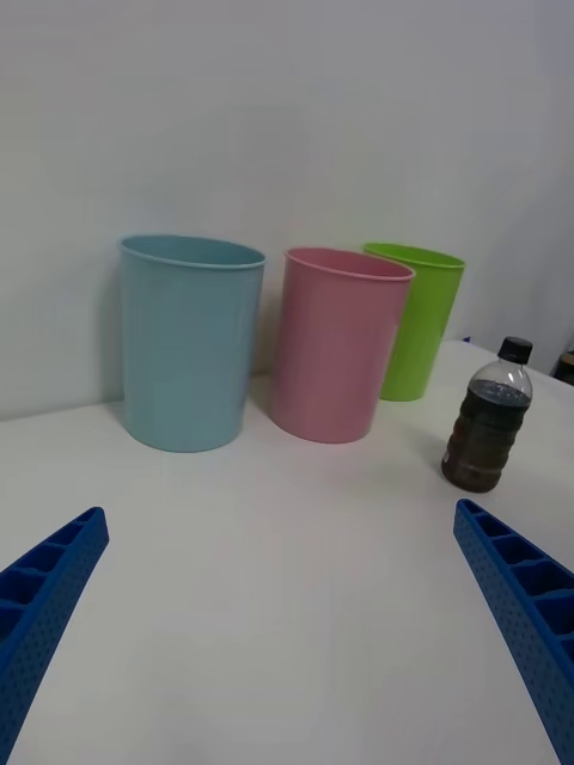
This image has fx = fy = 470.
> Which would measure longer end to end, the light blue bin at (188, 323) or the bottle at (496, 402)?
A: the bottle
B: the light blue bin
B
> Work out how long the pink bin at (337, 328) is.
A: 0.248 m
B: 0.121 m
A
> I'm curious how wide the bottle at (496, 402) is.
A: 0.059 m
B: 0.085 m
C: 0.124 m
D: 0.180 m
A
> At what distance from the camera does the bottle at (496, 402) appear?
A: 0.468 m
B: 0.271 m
A
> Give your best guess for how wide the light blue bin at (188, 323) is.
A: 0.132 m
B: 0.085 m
A
